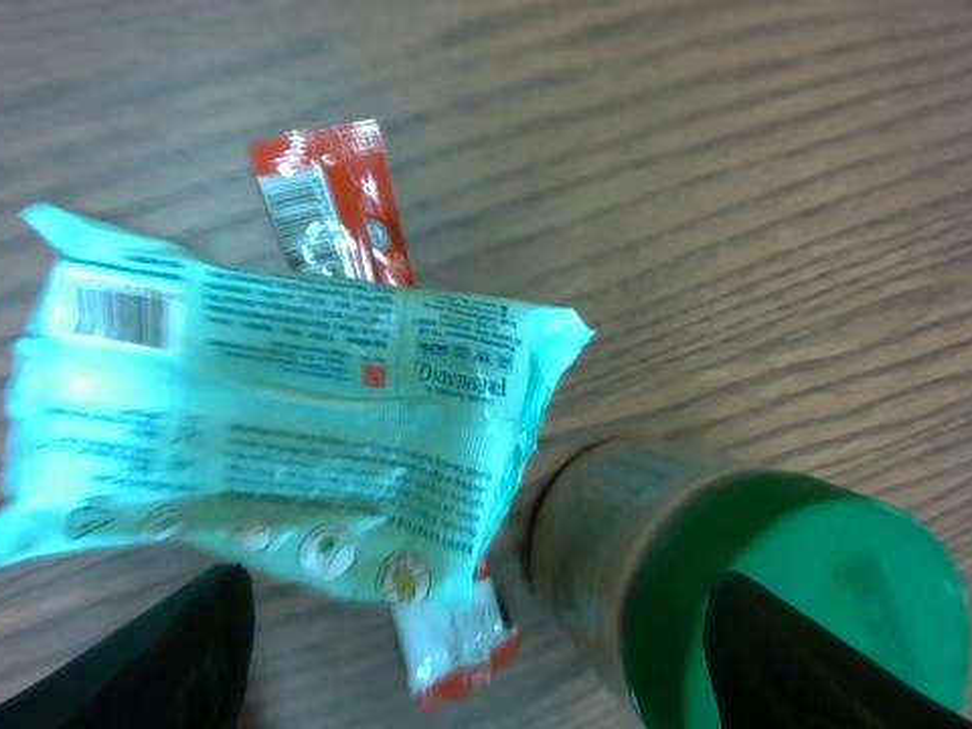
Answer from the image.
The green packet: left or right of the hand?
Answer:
left
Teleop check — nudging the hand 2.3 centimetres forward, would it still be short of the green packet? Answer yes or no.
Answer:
yes
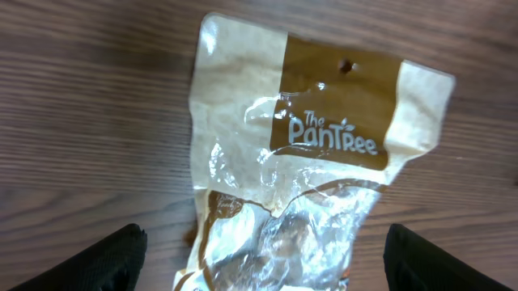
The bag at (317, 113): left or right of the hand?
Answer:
right
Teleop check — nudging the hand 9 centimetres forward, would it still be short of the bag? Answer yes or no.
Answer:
no
